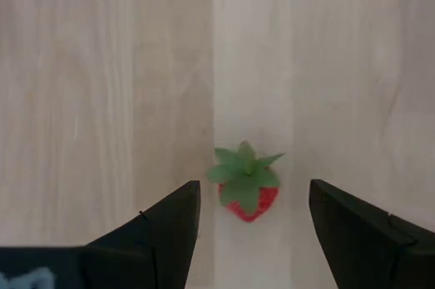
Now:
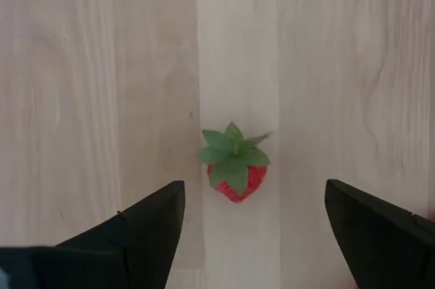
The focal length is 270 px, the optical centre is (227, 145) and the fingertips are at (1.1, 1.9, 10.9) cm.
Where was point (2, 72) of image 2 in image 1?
[27, 84]
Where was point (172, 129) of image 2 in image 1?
[185, 146]
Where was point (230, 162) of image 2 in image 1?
[242, 182]
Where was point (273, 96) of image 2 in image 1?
[287, 114]
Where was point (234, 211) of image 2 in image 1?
[245, 230]
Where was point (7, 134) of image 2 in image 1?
[28, 144]
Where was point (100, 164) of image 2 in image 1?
[114, 177]
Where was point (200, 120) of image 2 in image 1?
[213, 136]
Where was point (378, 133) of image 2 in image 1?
[396, 151]
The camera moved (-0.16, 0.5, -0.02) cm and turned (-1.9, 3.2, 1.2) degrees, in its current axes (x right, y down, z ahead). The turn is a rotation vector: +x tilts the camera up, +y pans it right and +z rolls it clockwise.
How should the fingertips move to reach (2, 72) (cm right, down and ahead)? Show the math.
Same point in image 1: (27, 84)
Lens distortion: small
Without the rotation = (27, 84) rotated by (1.9, -3.2, -1.2) degrees = (-1, 76)
Shift in y = 76 - 72 = 4 px, too small to triangulate
Depth ≈ 15.2 cm
Right of the camera ≈ -12.9 cm
Down from the camera ≈ -4.1 cm
From the fingertips = (right, down, depth) - fingertips = (-12.9, -4.1, 15.2) - (1.1, 1.9, 10.9) = (-14.0, -6.0, 4.3) cm
Is that point where the fingertips would close? no
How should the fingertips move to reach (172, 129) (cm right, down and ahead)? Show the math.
Same point in image 1: (185, 146)
Lens distortion: small
Without the rotation = (185, 146) rotated by (1.9, -3.2, -1.2) degrees = (169, 138)
Shift in y = 138 - 129 = 9 px, too small to triangulate
Depth ≈ 15.7 cm
Right of the camera = (x - centre x) × depth / focal length = (172 - 227) × 15.7 / 270 = -3.2 cm
Down from the camera = (y - centre y) × depth / focal length = (129 - 145) × 15.7 / 270 = -0.9 cm
From the fingertips = (right, down, depth) - fingertips = (-3.2, -0.9, 15.7) - (1.1, 1.9, 10.9) = (-4.3, -2.8, 4.8) cm
Is that point where the fingertips would close? no
